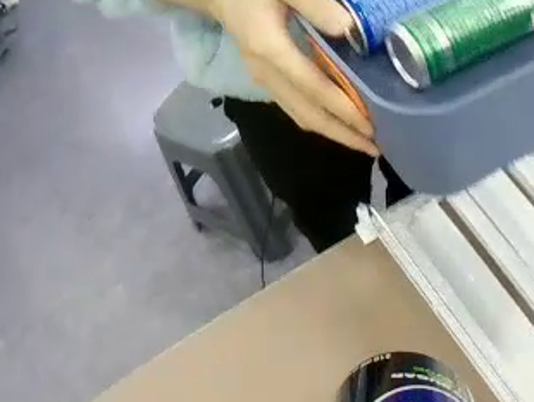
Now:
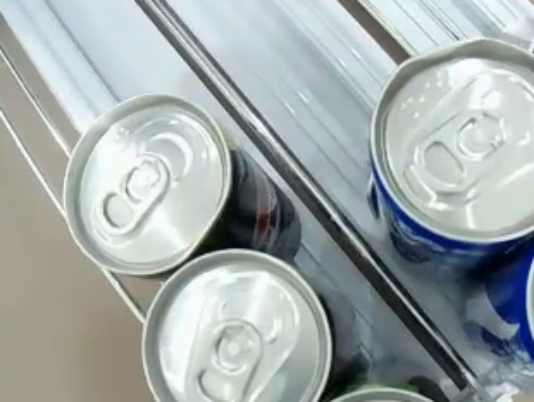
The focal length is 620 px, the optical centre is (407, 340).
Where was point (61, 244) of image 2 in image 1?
hidden
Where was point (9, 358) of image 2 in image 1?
out of view
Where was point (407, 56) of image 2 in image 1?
out of view
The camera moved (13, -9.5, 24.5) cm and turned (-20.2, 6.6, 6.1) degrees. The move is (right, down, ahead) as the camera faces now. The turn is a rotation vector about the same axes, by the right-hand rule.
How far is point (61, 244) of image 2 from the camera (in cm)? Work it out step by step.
Match in image 1: hidden, so can't triangulate
Estimated depth ~ 28.1 cm
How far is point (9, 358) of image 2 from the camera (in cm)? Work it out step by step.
Match in image 1: out of view, so can't triangulate
Estimated depth ~ 28.2 cm
